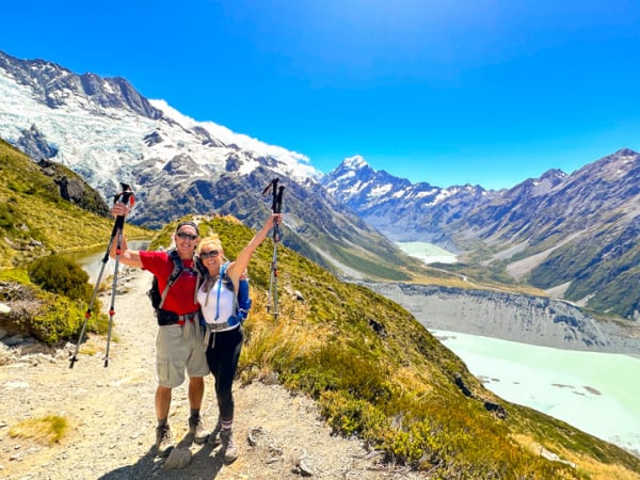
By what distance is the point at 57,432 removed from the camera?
20.7 ft

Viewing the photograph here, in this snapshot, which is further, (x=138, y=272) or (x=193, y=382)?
(x=138, y=272)

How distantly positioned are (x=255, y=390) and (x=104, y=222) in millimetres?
59554

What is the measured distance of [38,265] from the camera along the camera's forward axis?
1227 centimetres

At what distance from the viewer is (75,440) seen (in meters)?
6.31

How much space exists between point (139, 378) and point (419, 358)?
82.5 ft

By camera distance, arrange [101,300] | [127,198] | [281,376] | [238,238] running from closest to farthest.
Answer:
[127,198] < [281,376] < [101,300] < [238,238]

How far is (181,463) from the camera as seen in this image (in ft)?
18.4

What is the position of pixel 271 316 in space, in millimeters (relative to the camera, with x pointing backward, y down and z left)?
(-11382, 2506, 1596)

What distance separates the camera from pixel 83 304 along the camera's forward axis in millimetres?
11610

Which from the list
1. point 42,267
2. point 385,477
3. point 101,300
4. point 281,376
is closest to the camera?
point 385,477

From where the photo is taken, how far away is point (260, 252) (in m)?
30.9

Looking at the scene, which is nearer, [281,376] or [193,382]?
[193,382]

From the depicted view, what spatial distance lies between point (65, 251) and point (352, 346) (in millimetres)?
32846

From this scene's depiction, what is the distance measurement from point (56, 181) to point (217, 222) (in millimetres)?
58059

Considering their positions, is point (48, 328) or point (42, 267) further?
point (42, 267)

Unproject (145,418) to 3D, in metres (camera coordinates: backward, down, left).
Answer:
(-7.22, 3.71, 3.62)

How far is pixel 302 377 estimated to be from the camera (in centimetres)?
824

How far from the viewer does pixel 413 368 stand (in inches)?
934

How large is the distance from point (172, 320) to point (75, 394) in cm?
453

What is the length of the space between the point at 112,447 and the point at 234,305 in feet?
11.6

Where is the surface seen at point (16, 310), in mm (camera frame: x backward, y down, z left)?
(-9031, 1837, 7832)

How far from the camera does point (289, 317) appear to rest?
44.4 ft
